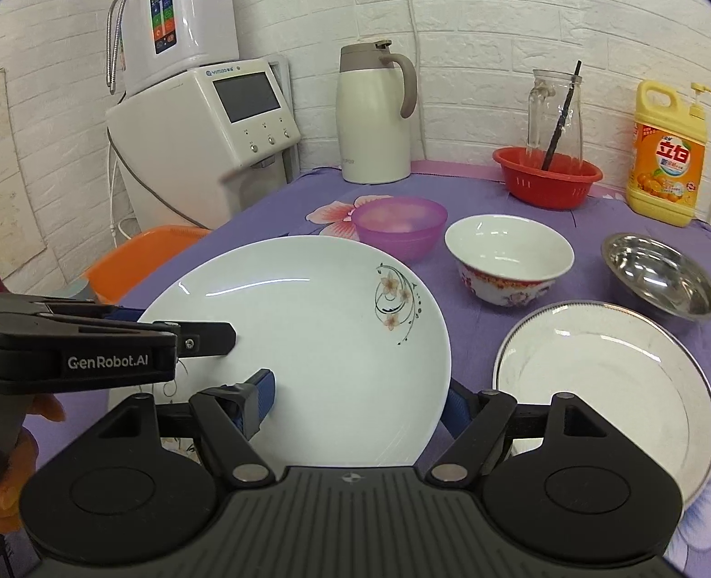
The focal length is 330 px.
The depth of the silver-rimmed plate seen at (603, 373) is 18.9 centimeters.
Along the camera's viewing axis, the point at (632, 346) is 19.2 centimeters out.
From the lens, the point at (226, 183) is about 61.1 centimeters away.
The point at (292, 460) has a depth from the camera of 12.1 centimeters.
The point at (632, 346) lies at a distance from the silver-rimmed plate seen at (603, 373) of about 3.9 centimeters.
